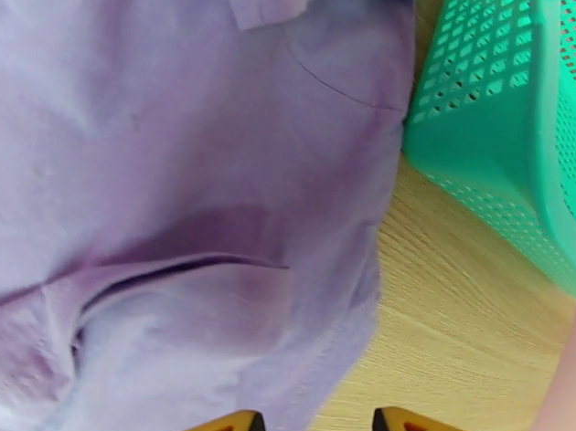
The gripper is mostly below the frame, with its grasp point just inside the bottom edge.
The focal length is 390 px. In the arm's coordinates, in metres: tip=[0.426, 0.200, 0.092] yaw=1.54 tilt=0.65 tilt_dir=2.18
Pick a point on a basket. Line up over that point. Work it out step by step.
Basket: pixel (534, 122)
Spot straight below the gripper: (220, 334)
Gap right in the picture ≈ 0.058 m
Gap up in the picture ≈ 0.080 m
Picture right, in the arm's axes = (cos(yaw), sin(yaw)) = (cos(1.54), sin(1.54)) = (0.031, 1.000)
Picture up, in the arm's axes = (-sin(yaw), cos(yaw)) = (-1.000, 0.031)
Move = gap right * picture right + gap up * picture up = 0.058 * (0.031, 1.000) + 0.080 * (-1.000, 0.031) = (-0.078, 0.060) m
Goal = tip + move = (0.426, 0.200) + (-0.078, 0.060) = (0.348, 0.260) m
Length of the move = sqrt((-0.078)^2 + 0.060^2) = 0.098 m
Lined up before the move (within 0.02 m)? 0.098 >= 0.02, so no
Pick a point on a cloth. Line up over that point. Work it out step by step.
Cloth: pixel (168, 124)
Spot straight below the gripper: (220, 334)
Gap right in the picture ≈ -0.019 m
Gap up in the picture ≈ 0.087 m
Picture right, in the arm's axes = (cos(yaw), sin(yaw)) = (cos(1.54), sin(1.54)) = (0.031, 1.000)
Picture up, in the arm's axes = (-sin(yaw), cos(yaw)) = (-1.000, 0.031)
Move = gap right * picture right + gap up * picture up = -0.019 * (0.031, 1.000) + 0.087 * (-1.000, 0.031) = (-0.088, -0.016) m
Goal = tip + move = (0.426, 0.200) + (-0.088, -0.016) = (0.338, 0.184) m
Length of the move = sqrt((-0.088)^2 + (-0.016)^2) = 0.089 m
Lined up before the move (within 0.02 m)? 0.089 >= 0.02, so no
